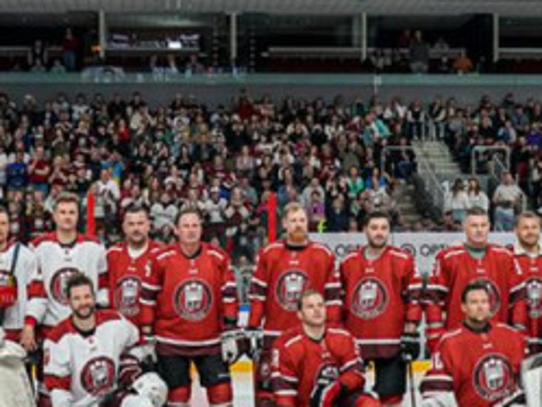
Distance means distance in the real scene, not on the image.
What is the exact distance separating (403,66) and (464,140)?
4.13 metres

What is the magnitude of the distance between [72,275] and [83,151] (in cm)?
1334

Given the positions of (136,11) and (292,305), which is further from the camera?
(136,11)

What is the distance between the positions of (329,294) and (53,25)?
20.9 m

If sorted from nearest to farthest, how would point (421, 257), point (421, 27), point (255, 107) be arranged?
point (421, 257) → point (255, 107) → point (421, 27)

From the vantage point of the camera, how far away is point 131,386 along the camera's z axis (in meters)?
8.95

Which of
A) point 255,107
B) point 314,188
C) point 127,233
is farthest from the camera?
point 255,107

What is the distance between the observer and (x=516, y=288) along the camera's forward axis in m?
9.96

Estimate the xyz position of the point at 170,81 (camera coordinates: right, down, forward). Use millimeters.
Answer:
(-1823, -2214, 26638)

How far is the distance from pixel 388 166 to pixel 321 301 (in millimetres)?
14397

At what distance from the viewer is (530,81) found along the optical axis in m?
27.4

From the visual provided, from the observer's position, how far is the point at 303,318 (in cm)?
908

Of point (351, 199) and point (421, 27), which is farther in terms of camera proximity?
point (421, 27)

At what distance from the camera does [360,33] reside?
28.7 meters

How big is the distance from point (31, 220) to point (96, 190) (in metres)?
1.58

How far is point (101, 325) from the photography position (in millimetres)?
9218

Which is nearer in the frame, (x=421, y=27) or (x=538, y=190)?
(x=538, y=190)

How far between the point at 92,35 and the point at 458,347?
2111cm

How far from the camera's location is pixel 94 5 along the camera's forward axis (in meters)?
26.9

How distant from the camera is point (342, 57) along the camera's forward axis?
1109 inches

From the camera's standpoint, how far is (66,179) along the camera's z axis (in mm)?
21138

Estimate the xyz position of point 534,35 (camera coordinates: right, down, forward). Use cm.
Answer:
(529, -337, 2994)

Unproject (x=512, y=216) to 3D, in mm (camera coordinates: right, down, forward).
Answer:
(3251, 177, 20033)
